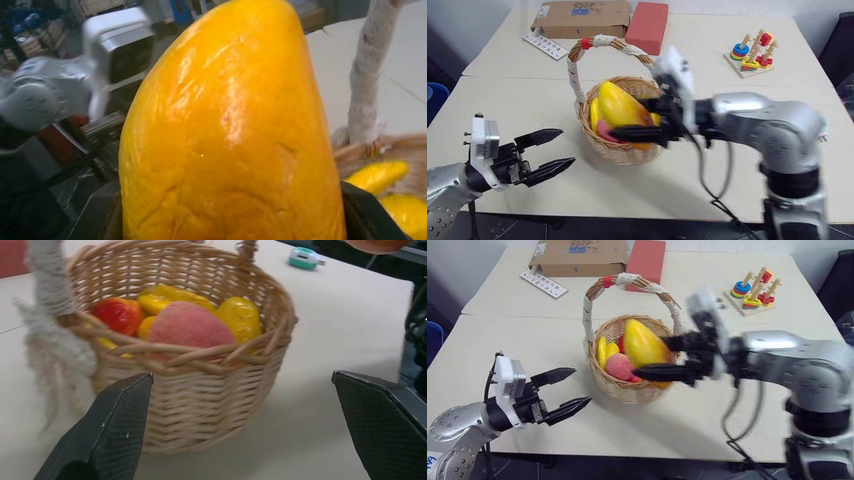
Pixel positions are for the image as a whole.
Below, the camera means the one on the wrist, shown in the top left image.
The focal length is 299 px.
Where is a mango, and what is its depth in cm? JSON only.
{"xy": [235, 176], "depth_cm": 5.7}
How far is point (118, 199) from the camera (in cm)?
7.1
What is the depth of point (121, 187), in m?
0.069
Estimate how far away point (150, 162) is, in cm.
6.2
